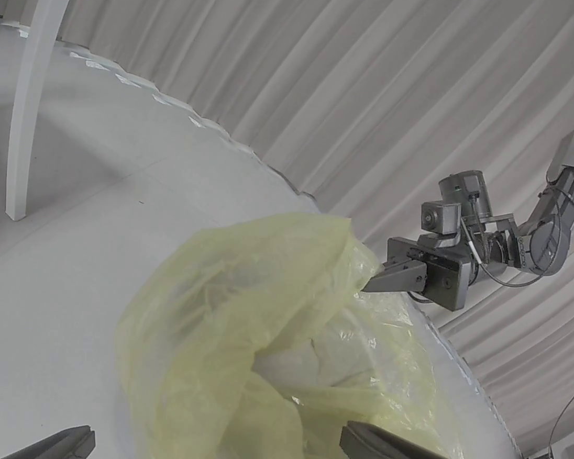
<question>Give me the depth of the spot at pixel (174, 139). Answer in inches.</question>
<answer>36.4</answer>
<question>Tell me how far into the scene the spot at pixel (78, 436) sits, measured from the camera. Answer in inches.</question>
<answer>2.0</answer>
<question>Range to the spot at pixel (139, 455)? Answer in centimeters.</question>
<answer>21.8</answer>
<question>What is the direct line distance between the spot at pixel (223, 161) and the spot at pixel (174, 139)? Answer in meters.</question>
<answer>0.211</answer>
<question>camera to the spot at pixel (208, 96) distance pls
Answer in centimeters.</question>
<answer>120.4</answer>
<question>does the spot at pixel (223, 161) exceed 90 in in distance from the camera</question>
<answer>No</answer>
